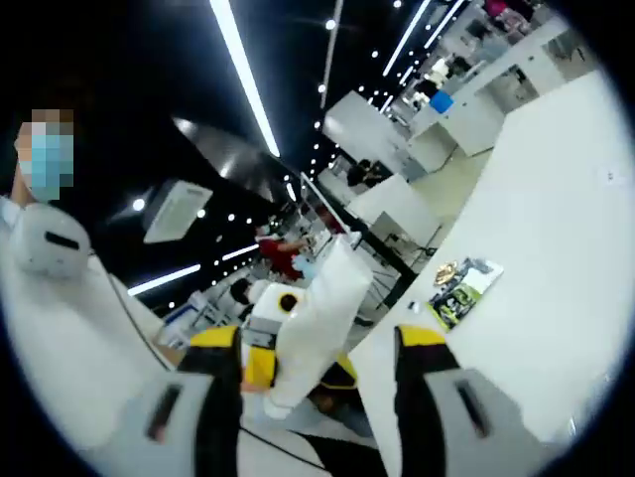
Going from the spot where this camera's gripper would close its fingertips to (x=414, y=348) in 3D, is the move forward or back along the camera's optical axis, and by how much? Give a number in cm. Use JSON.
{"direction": "back", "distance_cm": 4.9}

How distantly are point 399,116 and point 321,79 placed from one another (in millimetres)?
2437

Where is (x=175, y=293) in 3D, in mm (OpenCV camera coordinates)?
(-3921, 1560, 4549)

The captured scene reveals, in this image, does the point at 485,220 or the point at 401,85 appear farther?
the point at 401,85

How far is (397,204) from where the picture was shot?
1892 mm

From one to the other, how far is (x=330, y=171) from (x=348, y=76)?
8.382 ft

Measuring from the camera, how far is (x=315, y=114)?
4.081m

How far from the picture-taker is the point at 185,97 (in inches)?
58.37

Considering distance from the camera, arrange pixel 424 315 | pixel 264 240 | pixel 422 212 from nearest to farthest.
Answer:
1. pixel 424 315
2. pixel 422 212
3. pixel 264 240

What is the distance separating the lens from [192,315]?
15.526 feet

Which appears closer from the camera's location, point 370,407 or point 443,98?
point 370,407

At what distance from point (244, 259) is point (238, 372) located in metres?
6.499

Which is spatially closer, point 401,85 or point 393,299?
point 393,299

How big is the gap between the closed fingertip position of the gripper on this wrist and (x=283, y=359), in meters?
0.050

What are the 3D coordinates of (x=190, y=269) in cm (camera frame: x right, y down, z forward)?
(-311.4, 80.5, 430.7)

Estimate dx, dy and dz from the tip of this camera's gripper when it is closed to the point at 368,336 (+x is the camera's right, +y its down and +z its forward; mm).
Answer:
(122, 211, 373)

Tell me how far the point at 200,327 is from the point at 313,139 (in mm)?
5891

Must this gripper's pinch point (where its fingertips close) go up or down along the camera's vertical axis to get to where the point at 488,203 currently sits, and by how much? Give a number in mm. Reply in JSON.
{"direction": "up", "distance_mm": 144}

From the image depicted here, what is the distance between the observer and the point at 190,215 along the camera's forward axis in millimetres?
2644

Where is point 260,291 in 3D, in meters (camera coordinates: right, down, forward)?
(-0.078, 0.074, 0.265)

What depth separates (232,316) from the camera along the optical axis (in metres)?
5.062

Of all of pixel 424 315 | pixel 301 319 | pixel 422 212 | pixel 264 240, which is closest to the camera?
pixel 301 319

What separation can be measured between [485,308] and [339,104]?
4.948 meters

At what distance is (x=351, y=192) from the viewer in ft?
17.337

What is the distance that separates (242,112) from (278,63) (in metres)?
0.884

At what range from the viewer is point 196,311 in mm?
4825

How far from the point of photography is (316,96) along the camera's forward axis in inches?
138.52
